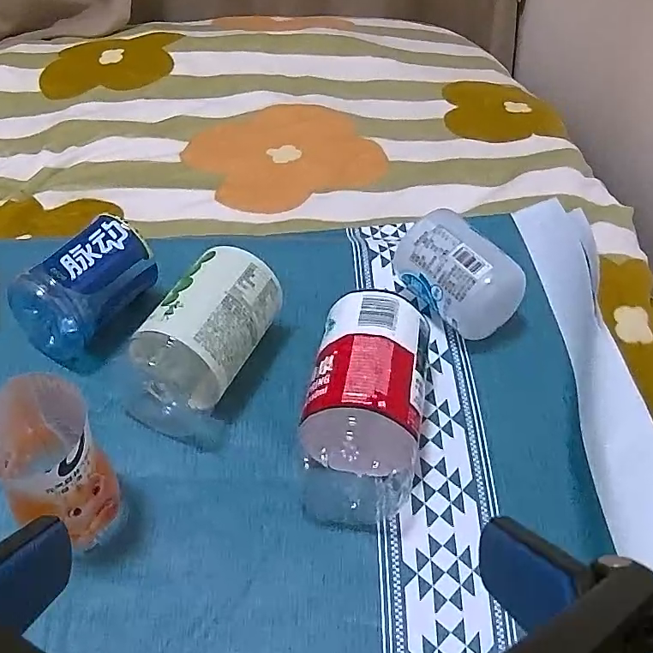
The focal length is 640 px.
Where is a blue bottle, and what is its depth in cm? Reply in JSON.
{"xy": [100, 271], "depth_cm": 38.9}
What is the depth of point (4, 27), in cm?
127.3
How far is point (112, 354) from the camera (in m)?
0.41
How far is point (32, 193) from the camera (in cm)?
86.3
